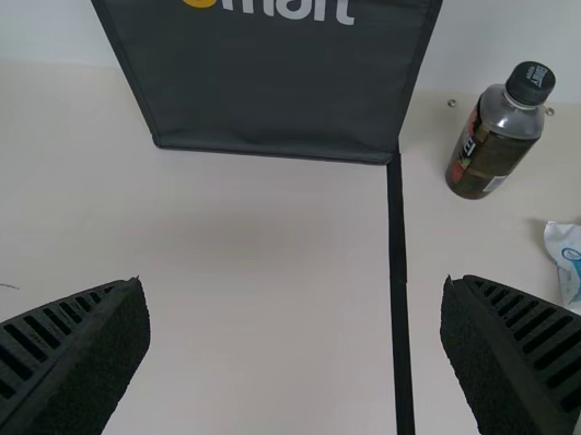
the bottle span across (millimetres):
69
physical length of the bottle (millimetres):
163
